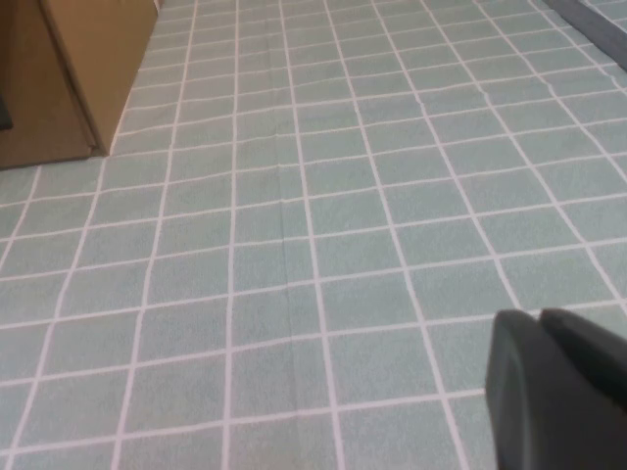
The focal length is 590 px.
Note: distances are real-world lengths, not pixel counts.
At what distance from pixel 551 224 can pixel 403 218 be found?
81 millimetres

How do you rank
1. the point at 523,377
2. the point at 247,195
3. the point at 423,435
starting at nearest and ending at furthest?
the point at 523,377
the point at 423,435
the point at 247,195

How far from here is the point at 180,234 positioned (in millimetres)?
363

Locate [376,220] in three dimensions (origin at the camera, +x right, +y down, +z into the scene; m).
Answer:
(0.042, -0.013, 0.353)

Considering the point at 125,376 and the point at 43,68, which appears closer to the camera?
the point at 125,376

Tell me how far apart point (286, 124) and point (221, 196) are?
96 mm

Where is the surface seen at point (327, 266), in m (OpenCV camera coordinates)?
(0.012, 0.014, 0.327)

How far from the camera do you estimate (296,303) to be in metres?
0.308

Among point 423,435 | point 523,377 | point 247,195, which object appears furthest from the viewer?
point 247,195

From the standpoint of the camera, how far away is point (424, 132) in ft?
1.390

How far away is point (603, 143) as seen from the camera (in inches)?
15.33

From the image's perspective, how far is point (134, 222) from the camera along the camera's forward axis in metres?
0.378

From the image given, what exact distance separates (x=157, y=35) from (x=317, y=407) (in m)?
0.497

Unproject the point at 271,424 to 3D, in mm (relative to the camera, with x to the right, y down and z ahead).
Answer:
(-14, 79, 255)

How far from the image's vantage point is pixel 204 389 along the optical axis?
0.273m

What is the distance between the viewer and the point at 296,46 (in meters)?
0.565

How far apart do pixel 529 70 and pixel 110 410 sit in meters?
0.401

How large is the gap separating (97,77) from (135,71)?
0.348 feet

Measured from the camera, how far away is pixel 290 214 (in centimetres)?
36.6

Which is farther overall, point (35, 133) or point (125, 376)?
point (35, 133)

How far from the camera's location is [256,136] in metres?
0.444

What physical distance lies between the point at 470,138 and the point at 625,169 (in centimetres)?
9.7
